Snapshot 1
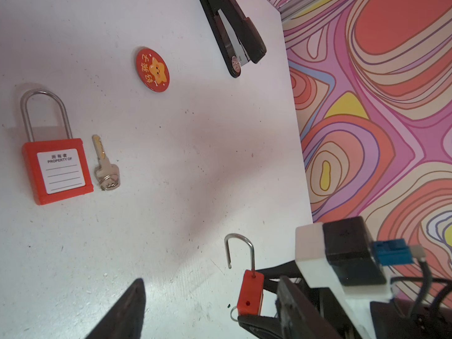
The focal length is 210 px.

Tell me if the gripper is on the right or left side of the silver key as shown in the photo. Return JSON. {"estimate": "right"}
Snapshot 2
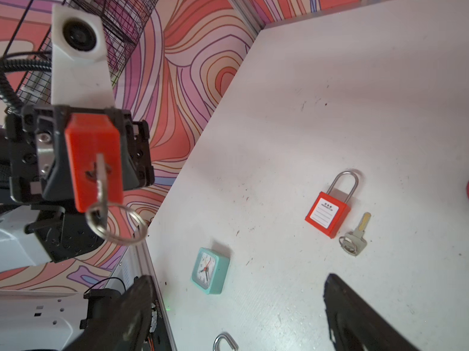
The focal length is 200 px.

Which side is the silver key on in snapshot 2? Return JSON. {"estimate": "right"}
